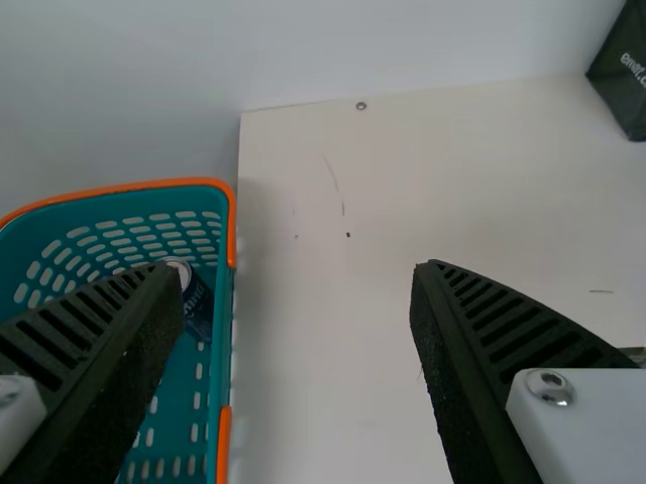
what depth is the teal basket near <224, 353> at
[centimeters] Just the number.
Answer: 35.0
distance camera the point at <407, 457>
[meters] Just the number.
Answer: 0.330
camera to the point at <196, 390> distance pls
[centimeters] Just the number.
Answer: 50.9
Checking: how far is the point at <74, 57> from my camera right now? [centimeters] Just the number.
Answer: 47.1
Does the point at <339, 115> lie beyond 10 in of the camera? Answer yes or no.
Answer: Yes
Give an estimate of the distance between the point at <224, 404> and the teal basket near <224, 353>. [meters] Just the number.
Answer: 0.047
